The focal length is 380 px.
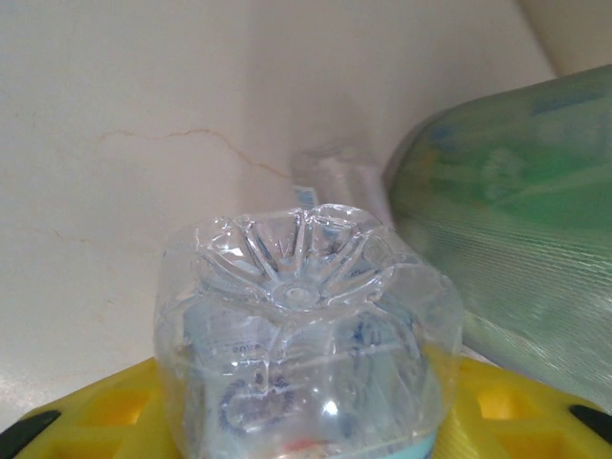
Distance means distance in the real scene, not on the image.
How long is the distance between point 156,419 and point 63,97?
22.3cm

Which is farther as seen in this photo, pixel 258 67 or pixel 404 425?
pixel 258 67

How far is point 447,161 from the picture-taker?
0.861 ft

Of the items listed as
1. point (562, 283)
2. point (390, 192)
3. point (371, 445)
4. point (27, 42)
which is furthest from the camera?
point (390, 192)

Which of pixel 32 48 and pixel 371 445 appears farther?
pixel 32 48

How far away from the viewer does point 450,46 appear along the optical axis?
1.101 ft

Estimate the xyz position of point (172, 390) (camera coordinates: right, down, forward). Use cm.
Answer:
(-2.5, 3.1, 7.1)

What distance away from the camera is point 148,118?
0.238 m

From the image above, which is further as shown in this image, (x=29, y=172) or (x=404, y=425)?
(x=29, y=172)

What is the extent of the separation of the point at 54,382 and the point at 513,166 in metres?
0.306

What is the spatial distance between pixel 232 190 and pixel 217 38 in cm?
10.2

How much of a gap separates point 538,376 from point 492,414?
0.580 ft

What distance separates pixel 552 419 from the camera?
0.194 feet

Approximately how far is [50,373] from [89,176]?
126 mm

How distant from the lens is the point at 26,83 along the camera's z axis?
21.0 cm

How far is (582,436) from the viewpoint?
5.5 centimetres

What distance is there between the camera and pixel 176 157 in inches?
9.78

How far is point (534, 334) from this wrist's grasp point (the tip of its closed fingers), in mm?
157

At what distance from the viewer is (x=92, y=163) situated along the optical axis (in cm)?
22.8

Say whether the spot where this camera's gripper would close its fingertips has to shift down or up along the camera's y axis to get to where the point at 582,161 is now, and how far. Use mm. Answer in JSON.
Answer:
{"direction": "up", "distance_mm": 67}

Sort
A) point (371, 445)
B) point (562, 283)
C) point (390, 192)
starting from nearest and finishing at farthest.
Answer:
point (371, 445)
point (562, 283)
point (390, 192)

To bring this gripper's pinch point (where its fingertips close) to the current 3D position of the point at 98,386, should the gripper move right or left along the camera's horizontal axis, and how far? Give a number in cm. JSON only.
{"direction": "left", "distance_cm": 4.2}

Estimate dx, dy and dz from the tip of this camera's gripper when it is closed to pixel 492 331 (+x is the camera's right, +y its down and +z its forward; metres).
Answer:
(0.111, 0.027, 0.132)

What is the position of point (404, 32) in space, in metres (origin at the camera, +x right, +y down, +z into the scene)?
(0.082, -0.164, 0.312)

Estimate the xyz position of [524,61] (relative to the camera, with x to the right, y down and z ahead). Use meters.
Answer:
(0.222, -0.171, 0.380)

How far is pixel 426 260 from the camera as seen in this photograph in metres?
0.269

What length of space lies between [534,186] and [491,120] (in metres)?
0.073
